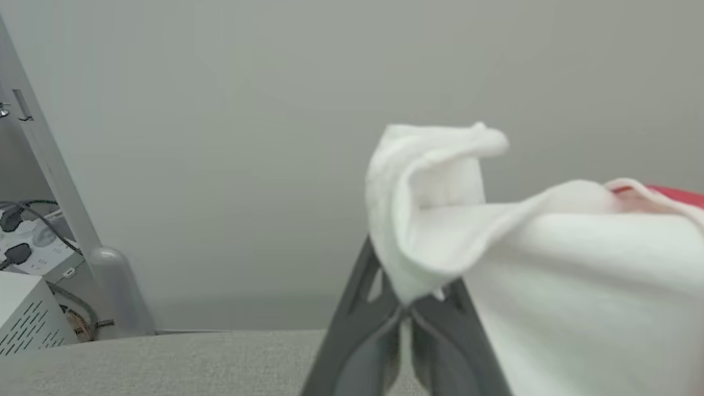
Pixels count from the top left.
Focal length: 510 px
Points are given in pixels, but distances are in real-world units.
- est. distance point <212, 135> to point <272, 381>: 25.6 cm
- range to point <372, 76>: 46.3 cm
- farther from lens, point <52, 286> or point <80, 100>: point <52, 286>
